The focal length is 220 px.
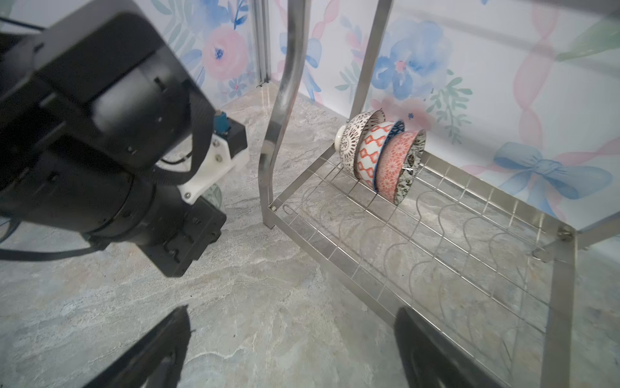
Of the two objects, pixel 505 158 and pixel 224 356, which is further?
pixel 505 158

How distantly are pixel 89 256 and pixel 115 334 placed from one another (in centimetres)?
13.0

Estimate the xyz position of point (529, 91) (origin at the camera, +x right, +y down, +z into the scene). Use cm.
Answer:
(37.8, -15.3, 34.7)

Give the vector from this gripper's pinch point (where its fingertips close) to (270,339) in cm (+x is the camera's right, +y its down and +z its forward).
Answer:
(-2.8, 12.9, 19.2)

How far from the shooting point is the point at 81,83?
9.9 cm

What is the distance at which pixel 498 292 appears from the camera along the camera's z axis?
33.0 cm

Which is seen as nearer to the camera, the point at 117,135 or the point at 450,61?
the point at 117,135

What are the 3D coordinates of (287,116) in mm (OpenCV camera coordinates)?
(-6, -82, 246)

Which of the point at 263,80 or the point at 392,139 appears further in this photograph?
the point at 263,80

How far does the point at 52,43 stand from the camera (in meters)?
0.10

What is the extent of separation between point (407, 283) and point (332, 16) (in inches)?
20.80

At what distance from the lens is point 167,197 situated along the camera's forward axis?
18.0 centimetres

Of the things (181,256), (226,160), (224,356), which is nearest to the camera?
(181,256)

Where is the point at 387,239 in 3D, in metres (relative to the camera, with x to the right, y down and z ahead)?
(0.162, 0.073, 0.375)

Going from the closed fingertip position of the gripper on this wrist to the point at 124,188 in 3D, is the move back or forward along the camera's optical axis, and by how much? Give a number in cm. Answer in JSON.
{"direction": "forward", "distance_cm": 4.9}

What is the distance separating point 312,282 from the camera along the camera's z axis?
0.33 m

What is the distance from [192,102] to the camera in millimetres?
123

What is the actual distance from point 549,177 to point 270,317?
531mm

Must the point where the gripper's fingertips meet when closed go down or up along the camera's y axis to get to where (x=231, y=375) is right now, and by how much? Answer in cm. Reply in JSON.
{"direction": "down", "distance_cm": 15.6}

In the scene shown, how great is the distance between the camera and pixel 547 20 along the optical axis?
301 millimetres

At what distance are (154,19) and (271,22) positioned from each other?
0.29m

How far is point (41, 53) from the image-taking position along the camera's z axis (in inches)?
3.78

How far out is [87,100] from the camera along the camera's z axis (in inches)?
4.07

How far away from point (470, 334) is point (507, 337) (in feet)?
0.17

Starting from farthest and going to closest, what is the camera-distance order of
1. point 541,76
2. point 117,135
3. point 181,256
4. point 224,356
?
point 541,76, point 224,356, point 181,256, point 117,135

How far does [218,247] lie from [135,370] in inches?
12.15

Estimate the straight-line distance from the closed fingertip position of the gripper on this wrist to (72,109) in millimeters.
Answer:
133
